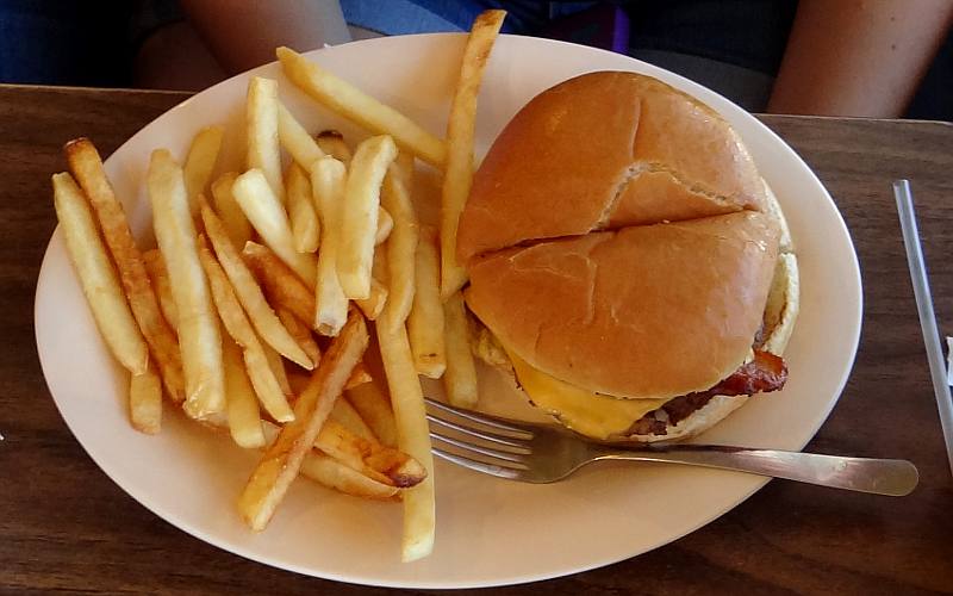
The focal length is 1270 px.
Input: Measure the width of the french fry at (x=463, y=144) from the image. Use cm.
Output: 1.0 cm
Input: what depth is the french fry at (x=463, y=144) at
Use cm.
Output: 49.7 cm
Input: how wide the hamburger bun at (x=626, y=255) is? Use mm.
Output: 116 mm
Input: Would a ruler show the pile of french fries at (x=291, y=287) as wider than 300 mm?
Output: No
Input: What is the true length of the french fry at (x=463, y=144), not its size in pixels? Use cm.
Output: 11.3 cm
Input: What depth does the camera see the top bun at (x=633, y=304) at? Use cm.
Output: 43.6 cm
